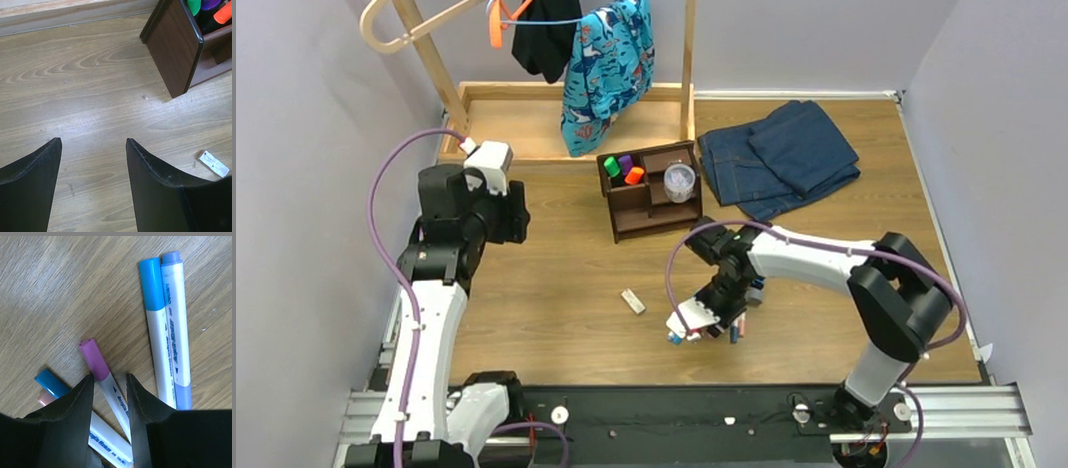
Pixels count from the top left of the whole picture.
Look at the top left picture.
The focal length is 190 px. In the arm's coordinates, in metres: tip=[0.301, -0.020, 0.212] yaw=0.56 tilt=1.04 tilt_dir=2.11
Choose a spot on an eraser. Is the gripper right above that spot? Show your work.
Eraser: pixel (212, 164)
Where the gripper would land: (94, 145)
Gap right in the image ~ 0.209 m
Gap up in the image ~ -0.033 m
Image right, in the arm's axes = (cos(yaw), sin(yaw)) = (cos(0.56), sin(0.56)) = (0.847, 0.531)
Image up, in the arm's axes = (-sin(yaw), cos(yaw)) = (-0.531, 0.847)
Move = gap right * image right + gap up * image up = 0.209 * (0.847, 0.531) + (-0.033) * (-0.531, 0.847) = (0.195, 0.083) m
New position = tip + move = (0.301, -0.020) + (0.195, 0.083) = (0.496, 0.063) m
Length of the move = sqrt(0.195**2 + 0.083**2) = 0.212 m
Lined up (within 0.02 m)? 0.212 >= 0.02, so no
